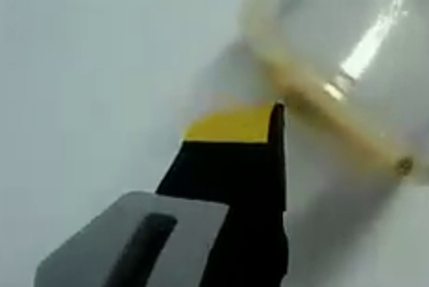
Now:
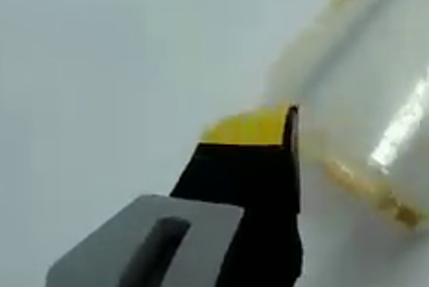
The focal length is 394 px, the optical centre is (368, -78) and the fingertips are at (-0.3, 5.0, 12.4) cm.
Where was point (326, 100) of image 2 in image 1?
[301, 30]
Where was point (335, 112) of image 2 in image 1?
[310, 43]
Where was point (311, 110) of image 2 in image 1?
[284, 41]
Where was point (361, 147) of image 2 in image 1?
[336, 84]
